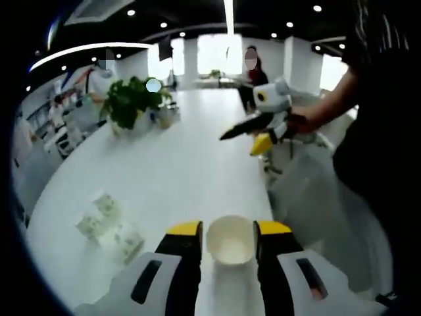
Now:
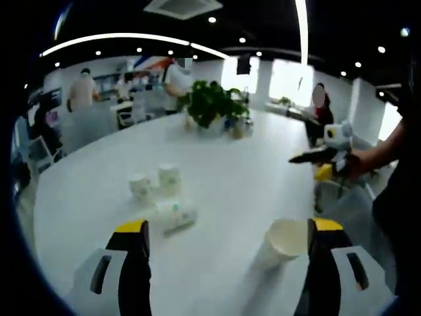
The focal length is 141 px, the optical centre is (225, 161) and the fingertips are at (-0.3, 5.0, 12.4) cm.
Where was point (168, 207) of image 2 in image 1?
[110, 239]
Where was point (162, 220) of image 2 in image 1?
[111, 255]
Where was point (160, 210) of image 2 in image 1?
[105, 246]
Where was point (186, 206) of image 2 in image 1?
[126, 231]
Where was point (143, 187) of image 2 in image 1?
[87, 226]
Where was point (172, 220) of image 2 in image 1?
[120, 251]
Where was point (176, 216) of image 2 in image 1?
[122, 246]
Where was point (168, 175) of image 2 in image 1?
[102, 204]
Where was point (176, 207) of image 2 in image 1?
[118, 236]
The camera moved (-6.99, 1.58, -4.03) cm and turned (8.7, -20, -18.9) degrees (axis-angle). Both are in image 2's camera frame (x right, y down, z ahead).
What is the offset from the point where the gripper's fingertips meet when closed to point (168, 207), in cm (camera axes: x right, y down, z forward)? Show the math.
Match in image 1: (110, 239)
Lens distortion: too large to triangulate
Estimated depth ≈ 24.8 cm
Right of the camera ≈ -11.2 cm
Down from the camera ≈ 8.8 cm
From the fingertips = (right, down, depth) - fingertips = (-11.2, 8.8, 24.8) - (-0.3, 5.0, 12.4) = (-10.9, 3.8, 12.4) cm
Would the fingertips close on that exact spot? no
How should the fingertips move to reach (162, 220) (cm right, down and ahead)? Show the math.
Match in image 1: (111, 255)
Lens distortion: too large to triangulate
Estimated depth ≈ 23.2 cm
Right of the camera ≈ -12.1 cm
Down from the camera ≈ 11.1 cm
From the fingertips = (right, down, depth) - fingertips = (-12.1, 11.1, 23.2) - (-0.3, 5.0, 12.4) = (-11.8, 6.1, 10.8) cm
Would the fingertips close on that exact spot? no
